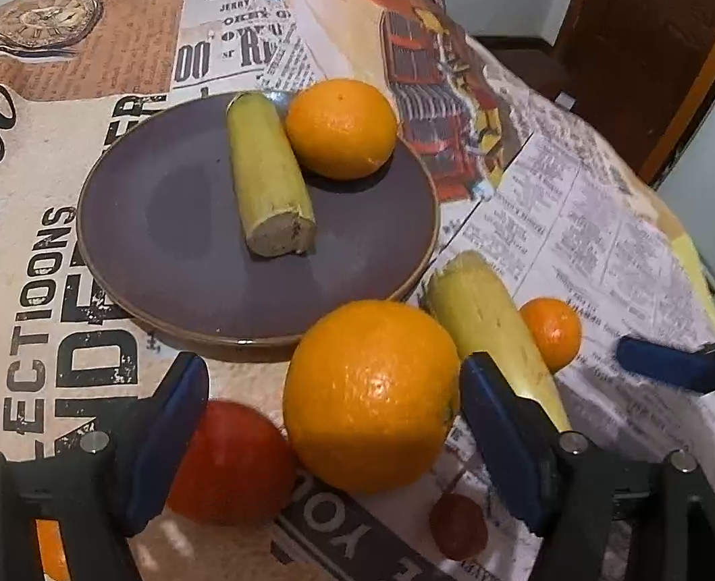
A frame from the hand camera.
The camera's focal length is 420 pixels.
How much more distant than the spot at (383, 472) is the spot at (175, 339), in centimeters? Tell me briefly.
4.8 cm more distance.
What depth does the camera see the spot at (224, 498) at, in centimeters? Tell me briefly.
11.3 cm or so.
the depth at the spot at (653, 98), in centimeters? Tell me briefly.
It's 135.8 cm away.
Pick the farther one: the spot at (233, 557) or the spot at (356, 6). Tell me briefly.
The spot at (356, 6) is the more distant one.
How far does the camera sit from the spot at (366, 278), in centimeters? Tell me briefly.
Looks like 19.4 cm.
